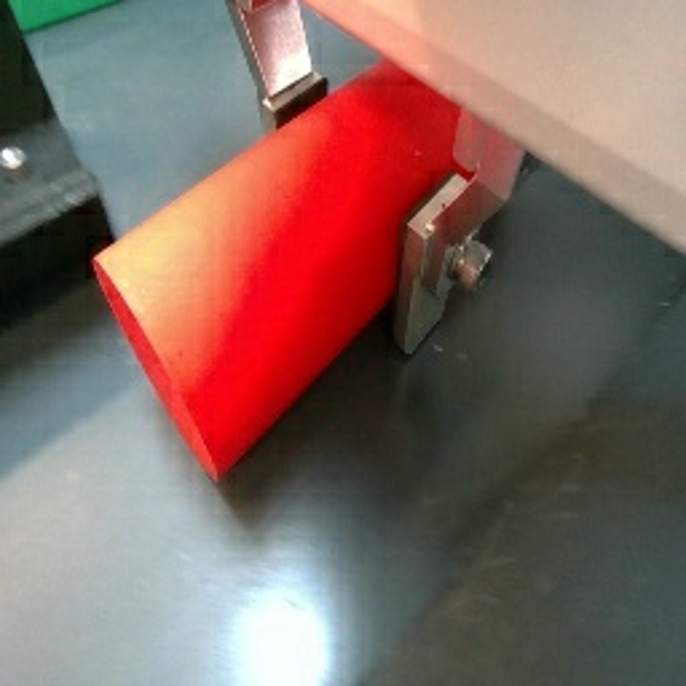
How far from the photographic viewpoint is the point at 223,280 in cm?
9.9

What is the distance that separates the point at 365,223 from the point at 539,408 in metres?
0.069

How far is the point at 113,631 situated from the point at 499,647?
0.088 metres

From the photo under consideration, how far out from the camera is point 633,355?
0.121 meters

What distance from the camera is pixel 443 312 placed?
0.146 metres

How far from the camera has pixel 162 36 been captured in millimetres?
247

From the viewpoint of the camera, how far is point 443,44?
0.242 ft

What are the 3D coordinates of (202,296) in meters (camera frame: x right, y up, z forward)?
(-0.031, 0.008, 0.097)

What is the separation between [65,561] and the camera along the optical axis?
10.8 centimetres

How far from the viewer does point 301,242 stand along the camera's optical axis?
10.7 cm

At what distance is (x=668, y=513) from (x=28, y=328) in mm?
185

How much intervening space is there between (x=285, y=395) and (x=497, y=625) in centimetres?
6.4

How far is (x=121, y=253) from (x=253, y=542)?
6.4 centimetres

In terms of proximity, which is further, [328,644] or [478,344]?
[478,344]

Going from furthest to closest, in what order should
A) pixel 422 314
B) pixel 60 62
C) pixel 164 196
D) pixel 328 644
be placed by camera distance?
1. pixel 60 62
2. pixel 164 196
3. pixel 422 314
4. pixel 328 644

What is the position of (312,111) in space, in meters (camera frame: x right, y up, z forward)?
(-0.007, 0.052, 0.124)

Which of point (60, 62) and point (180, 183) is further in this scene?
point (60, 62)

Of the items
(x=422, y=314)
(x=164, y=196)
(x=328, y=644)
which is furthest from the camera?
(x=164, y=196)

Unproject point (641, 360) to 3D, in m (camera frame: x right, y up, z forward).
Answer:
(0.088, -0.004, 0.118)

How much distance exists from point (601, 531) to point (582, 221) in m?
0.115

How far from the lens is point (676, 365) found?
11.0 cm

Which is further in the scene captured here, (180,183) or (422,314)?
(180,183)

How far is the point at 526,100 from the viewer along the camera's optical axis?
0.217 ft
